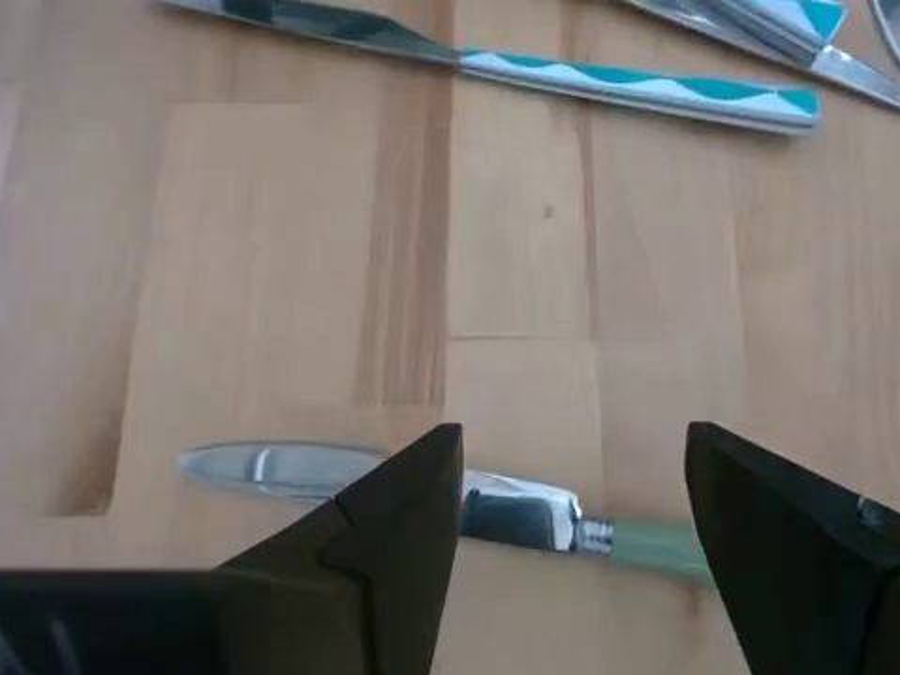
<question>Splitting the picture with one vertical line so the green handle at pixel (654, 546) and the blade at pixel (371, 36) land on different sides, which side gets the green handle: left or right?
A: left
B: right</question>
<answer>B: right</answer>
<question>When the blade is spotted before the green handle during a straight side-to-side glance across the photo, toward which side, left or right, is the glance moving?
A: left
B: right</question>
<answer>B: right</answer>
